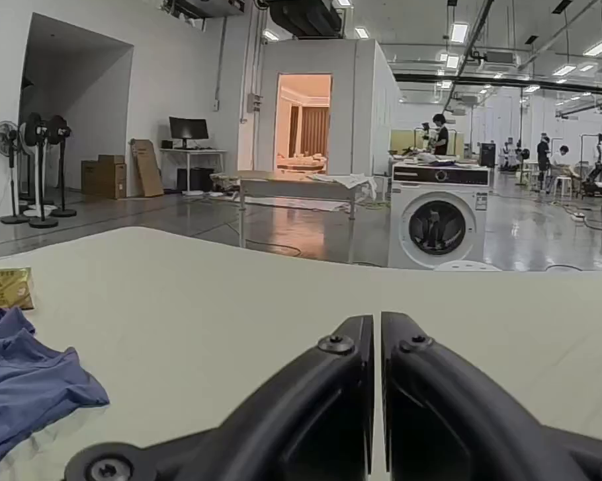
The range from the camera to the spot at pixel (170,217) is 4553 mm.
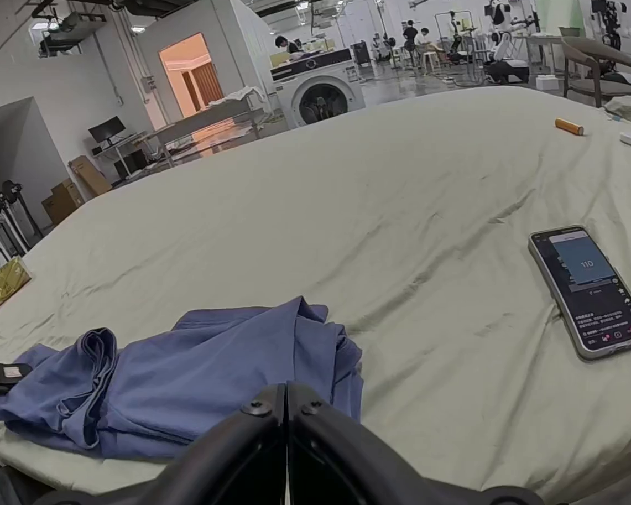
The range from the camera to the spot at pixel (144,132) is 5714 mm.
